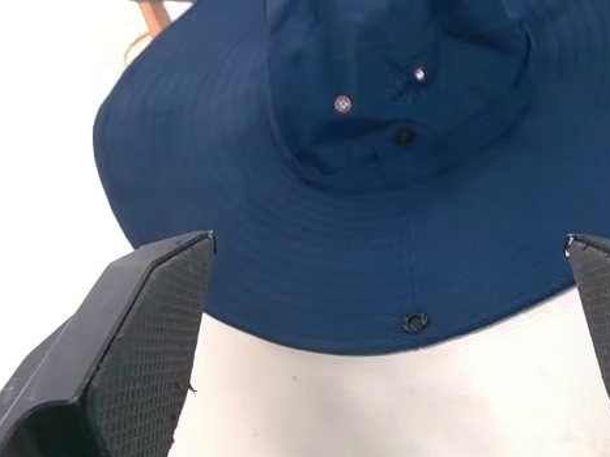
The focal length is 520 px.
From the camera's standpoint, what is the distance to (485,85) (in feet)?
0.57

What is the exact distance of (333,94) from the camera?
0.19m

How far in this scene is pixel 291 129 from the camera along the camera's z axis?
19.7 cm

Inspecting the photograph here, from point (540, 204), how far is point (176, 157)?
141 mm

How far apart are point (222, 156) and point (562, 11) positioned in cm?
14.1

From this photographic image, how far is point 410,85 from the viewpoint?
17.4 cm

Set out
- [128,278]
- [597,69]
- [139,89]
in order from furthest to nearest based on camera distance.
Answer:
1. [139,89]
2. [597,69]
3. [128,278]

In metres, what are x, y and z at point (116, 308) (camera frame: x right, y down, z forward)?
(-0.025, 0.011, 0.071)

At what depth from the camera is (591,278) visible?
9.4 cm

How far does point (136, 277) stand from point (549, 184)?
5.32 inches

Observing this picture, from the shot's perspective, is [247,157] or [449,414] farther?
[449,414]

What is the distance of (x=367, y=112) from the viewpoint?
186 mm

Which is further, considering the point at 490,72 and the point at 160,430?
the point at 490,72

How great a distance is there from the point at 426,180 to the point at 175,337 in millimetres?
124

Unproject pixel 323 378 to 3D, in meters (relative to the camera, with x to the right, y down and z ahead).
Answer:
(0.011, 0.093, 0.321)

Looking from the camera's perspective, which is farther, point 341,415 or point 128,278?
point 341,415

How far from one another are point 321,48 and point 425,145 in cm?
5.2

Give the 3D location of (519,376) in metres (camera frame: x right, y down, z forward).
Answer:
(0.127, 0.088, 0.298)

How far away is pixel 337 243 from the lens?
0.18 meters

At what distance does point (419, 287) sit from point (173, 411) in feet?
0.35

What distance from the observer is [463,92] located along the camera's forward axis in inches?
6.86

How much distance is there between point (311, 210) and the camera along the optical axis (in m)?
0.19

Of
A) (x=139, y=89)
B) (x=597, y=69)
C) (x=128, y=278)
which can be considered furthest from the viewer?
(x=139, y=89)
